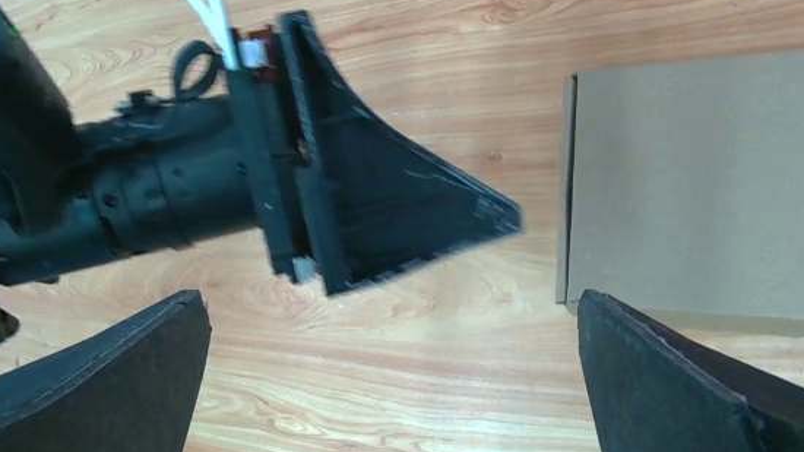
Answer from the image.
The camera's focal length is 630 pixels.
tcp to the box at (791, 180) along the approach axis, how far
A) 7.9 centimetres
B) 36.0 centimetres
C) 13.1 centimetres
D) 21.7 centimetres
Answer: C
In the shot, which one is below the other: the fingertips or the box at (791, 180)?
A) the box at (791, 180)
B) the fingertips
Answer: B
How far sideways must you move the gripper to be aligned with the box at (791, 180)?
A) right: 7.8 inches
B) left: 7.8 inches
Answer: A
